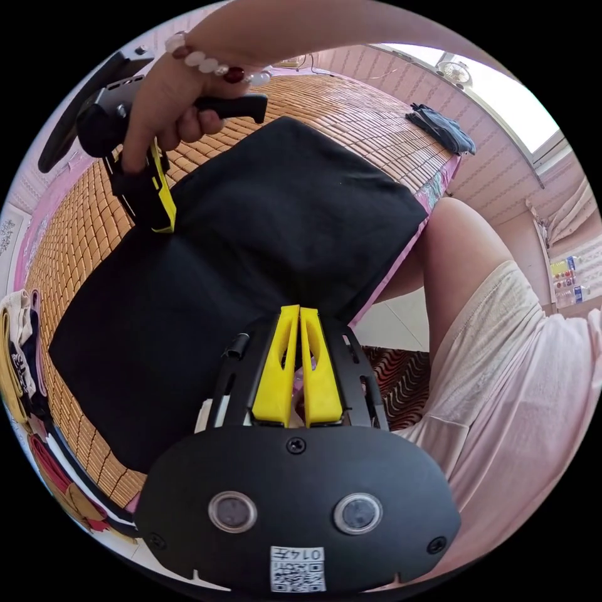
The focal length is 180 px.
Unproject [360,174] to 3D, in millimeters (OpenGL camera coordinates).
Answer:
(89, 204, -220)

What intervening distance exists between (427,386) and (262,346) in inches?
10.66

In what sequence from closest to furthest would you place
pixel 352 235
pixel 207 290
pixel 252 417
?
pixel 252 417 < pixel 207 290 < pixel 352 235

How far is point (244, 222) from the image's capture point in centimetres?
17.6

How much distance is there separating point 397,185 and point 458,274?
17.7 centimetres

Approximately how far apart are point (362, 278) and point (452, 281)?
169mm

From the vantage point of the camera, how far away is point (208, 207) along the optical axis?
0.172m

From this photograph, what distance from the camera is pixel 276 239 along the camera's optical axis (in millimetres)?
178

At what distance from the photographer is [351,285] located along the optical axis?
18.6cm

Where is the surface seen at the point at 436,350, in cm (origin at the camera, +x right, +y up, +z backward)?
(19.8, -6.5, -21.4)

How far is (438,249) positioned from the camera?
257 mm

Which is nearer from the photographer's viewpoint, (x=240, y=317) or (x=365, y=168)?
(x=240, y=317)

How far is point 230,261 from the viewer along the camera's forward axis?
0.167 metres

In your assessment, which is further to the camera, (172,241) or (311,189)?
(311,189)

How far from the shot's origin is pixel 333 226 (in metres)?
0.191

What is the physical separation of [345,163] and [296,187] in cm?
10.9

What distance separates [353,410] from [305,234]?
0.173m

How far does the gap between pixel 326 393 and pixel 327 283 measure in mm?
127

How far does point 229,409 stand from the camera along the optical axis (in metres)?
0.059

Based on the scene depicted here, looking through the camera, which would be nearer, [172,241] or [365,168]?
[172,241]

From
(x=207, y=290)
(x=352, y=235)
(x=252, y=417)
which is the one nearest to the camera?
(x=252, y=417)

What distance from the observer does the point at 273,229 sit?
0.179 m

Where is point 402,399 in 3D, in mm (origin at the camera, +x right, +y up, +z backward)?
(166, -154, -243)
